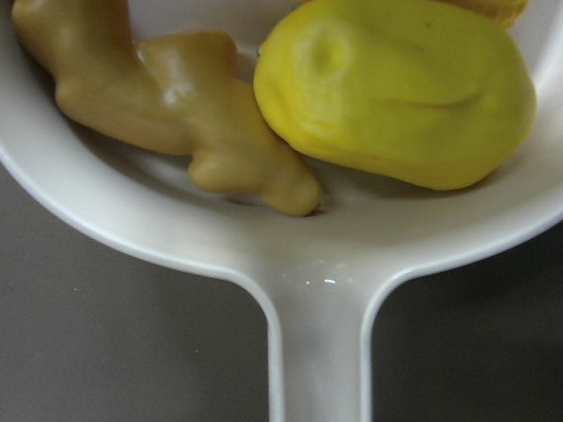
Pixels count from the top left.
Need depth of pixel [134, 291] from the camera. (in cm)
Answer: 19 cm
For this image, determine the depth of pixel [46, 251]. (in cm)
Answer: 19 cm
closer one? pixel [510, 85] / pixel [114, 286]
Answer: Pixel [510, 85]
